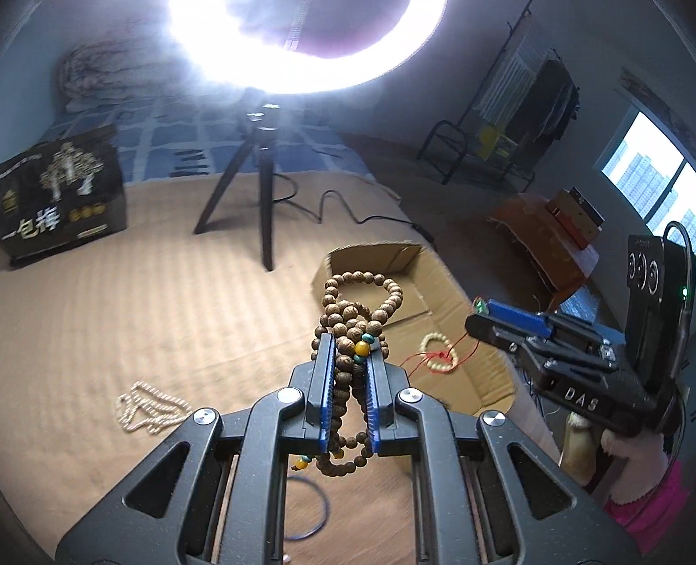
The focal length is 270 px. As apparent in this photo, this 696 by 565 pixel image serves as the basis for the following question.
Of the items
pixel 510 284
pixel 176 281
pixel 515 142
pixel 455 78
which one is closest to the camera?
pixel 176 281

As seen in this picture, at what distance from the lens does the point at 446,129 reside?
1721mm

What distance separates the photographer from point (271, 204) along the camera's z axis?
31.1 cm

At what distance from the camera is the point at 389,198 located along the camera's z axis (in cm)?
58.4

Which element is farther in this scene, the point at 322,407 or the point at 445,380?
the point at 445,380

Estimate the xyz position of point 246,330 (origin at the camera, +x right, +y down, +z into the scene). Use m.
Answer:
(-0.111, 0.053, 0.282)

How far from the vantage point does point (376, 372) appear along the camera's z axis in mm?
94

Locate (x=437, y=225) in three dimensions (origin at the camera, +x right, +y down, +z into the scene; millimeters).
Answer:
(450, -285, 1295)

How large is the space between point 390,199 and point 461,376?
408 millimetres

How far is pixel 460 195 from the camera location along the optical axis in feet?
5.544

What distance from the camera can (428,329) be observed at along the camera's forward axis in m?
0.370

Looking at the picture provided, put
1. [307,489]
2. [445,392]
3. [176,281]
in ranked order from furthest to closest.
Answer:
[445,392] → [176,281] → [307,489]

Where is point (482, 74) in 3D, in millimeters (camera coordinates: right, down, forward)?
(1103, -1681, 1532)

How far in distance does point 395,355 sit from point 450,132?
2.021 m

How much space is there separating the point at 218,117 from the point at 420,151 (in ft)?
5.186

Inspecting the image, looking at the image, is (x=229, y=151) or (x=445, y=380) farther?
(x=229, y=151)

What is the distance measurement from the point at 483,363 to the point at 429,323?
9.8cm

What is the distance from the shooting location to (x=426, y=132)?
191.5 centimetres

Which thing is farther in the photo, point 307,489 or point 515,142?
point 515,142

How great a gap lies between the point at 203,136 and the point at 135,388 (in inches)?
22.85

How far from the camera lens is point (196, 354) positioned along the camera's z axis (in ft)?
0.792

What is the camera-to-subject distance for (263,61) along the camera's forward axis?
18.3cm

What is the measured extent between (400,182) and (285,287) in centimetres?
131.4
